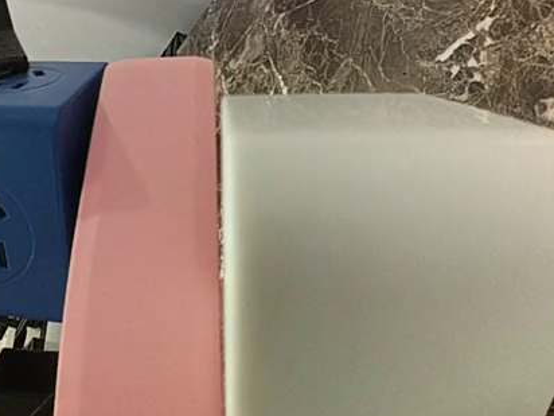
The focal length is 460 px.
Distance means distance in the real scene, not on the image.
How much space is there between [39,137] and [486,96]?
0.188m

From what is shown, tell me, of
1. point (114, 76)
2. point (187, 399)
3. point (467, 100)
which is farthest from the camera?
point (467, 100)

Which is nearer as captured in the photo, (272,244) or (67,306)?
(272,244)

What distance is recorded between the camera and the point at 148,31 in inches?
27.21

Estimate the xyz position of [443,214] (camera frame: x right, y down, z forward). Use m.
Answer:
(0.019, 0.001, 0.049)

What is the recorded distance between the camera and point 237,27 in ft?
1.569

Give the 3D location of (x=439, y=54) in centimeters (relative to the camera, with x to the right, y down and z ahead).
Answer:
(8.8, -8.0, 22.8)

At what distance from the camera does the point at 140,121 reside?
100 mm

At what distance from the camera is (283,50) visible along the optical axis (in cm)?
37.2

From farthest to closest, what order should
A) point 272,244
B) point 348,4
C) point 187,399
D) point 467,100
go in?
point 348,4 → point 467,100 → point 187,399 → point 272,244

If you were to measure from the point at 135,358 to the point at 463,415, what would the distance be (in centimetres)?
5.3

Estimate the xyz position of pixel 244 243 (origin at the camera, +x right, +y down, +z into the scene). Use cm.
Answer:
(-0.4, 0.4, 4.9)

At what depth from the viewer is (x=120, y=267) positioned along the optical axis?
3.30 inches

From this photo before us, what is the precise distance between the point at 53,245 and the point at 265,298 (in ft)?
0.217

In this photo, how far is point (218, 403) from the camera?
0.071 meters

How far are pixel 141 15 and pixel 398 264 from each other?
0.720 meters

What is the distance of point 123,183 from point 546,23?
0.193m

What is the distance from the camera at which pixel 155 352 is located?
0.247 ft

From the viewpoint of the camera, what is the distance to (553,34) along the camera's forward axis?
17.1 centimetres

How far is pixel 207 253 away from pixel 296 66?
286 millimetres

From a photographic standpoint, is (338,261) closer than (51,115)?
Yes

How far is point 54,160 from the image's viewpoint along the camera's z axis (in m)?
0.087

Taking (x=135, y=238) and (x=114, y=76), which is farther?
(x=114, y=76)
